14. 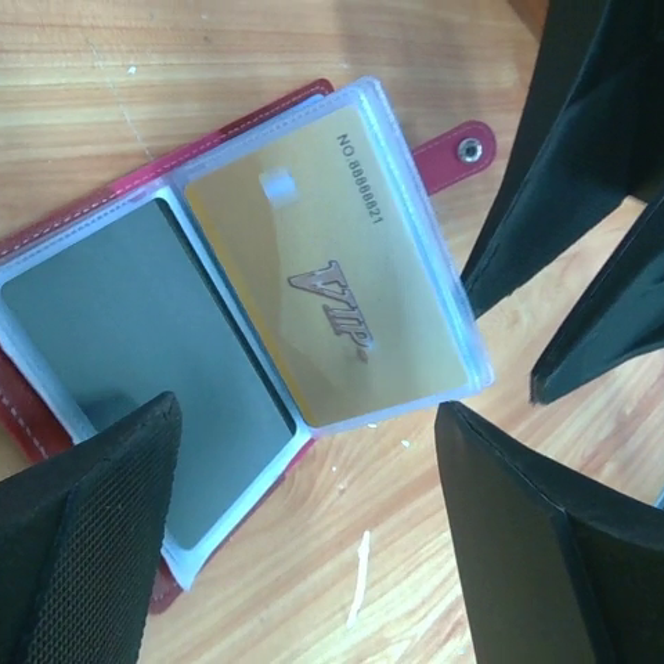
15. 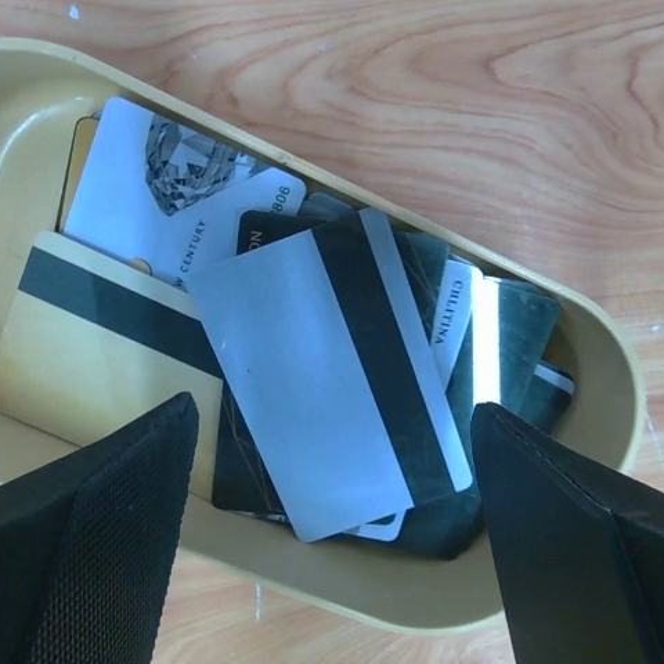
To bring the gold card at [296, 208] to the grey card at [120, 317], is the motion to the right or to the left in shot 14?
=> left
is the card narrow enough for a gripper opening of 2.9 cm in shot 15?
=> No
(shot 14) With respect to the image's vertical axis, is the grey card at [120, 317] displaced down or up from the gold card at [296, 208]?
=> down
